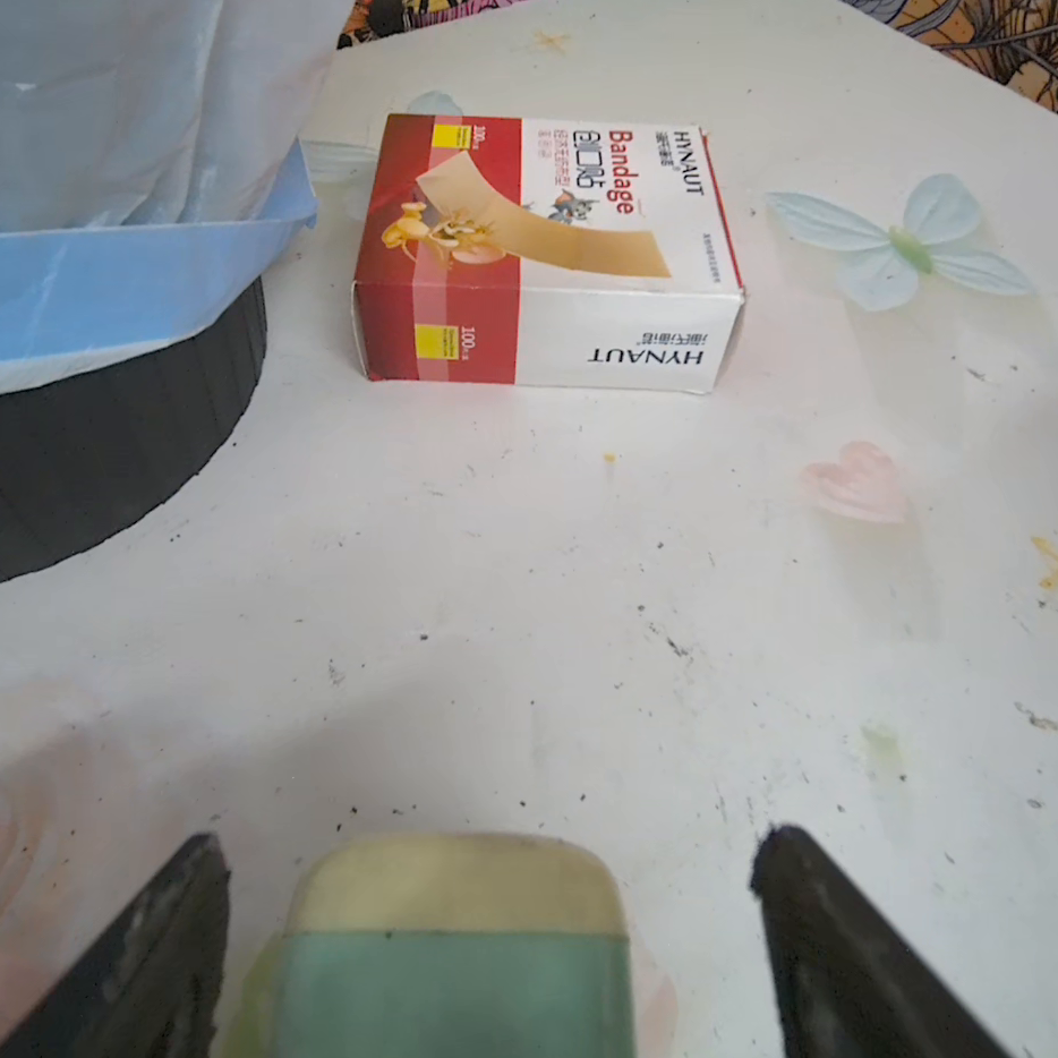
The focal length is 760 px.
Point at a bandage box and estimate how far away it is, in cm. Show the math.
Location: (546, 263)
Edge pixels: (362, 245), (734, 260)
Size in the image = √((734 - 362)² + (260 - 245)²) = 372 px
Physical size ≈ 13.0 cm
Distance = focal length × physical size / size in the image = 760 × 13.0 / 372 = 26.6 cm
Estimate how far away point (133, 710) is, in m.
0.21
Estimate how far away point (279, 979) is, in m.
0.11
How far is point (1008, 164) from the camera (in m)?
0.39
